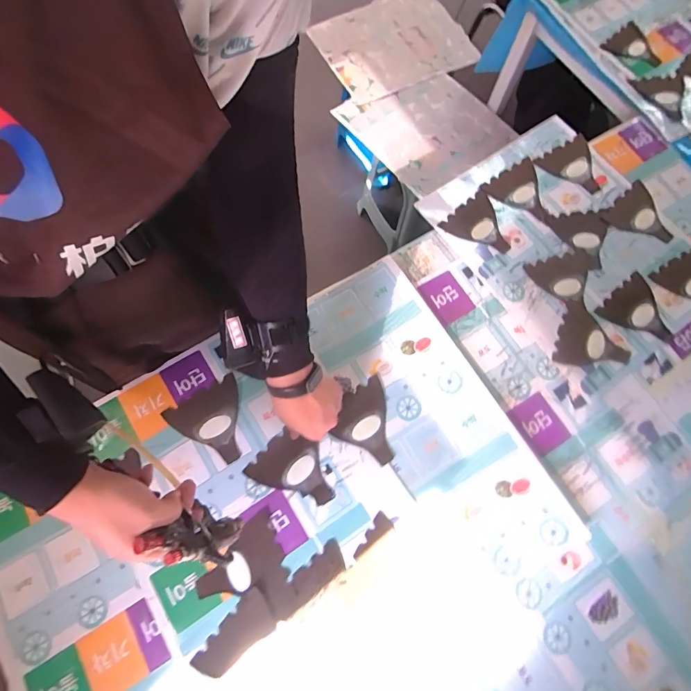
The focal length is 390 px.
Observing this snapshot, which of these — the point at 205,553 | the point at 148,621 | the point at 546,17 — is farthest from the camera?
the point at 546,17

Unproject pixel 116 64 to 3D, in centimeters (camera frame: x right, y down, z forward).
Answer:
(-11.5, -14.1, 19.5)

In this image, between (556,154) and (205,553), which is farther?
(556,154)

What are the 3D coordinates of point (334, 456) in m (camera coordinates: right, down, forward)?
(-0.016, 0.169, 0.595)

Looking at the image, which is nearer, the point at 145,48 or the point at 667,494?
the point at 145,48

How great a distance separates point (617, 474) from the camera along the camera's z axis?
23.65 inches

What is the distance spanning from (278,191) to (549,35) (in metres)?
1.007

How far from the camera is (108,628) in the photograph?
1.703ft

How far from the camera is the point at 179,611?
527 mm

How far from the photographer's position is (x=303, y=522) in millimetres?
568

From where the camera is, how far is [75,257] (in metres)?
0.266

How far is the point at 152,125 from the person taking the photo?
225 millimetres

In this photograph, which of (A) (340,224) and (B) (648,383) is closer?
(B) (648,383)

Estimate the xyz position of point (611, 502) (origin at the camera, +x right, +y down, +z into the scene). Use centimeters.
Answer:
(40.1, 23.7, 58.6)

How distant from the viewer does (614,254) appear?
744mm

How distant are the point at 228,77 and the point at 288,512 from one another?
1.725 feet

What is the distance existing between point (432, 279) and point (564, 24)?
79.1cm

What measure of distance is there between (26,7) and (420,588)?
2.151 ft

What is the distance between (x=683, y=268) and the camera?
74.1 centimetres

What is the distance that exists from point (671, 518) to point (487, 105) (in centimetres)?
123.3

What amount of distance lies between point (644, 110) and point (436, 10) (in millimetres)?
911

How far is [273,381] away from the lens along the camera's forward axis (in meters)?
0.483

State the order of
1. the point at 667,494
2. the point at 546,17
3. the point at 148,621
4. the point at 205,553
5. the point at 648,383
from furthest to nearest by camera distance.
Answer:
the point at 546,17
the point at 648,383
the point at 667,494
the point at 148,621
the point at 205,553
